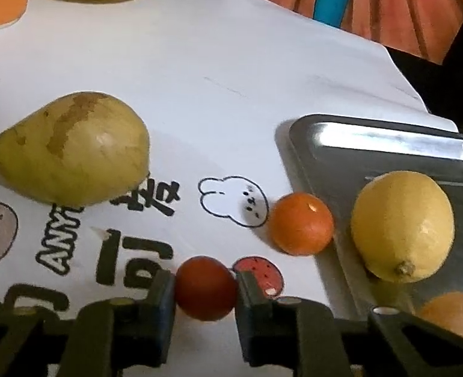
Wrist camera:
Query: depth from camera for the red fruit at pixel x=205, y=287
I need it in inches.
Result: Approximately 5.9 in.
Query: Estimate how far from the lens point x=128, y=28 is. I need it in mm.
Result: The camera is 375 mm from point x=128, y=28.
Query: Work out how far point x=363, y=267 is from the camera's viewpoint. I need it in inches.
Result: The camera is 8.6 in from point x=363, y=267.
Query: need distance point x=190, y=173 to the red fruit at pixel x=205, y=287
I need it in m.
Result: Somewhere around 0.110 m.
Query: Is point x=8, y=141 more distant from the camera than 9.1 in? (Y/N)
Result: N.
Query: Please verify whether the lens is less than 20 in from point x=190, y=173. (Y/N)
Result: Y.
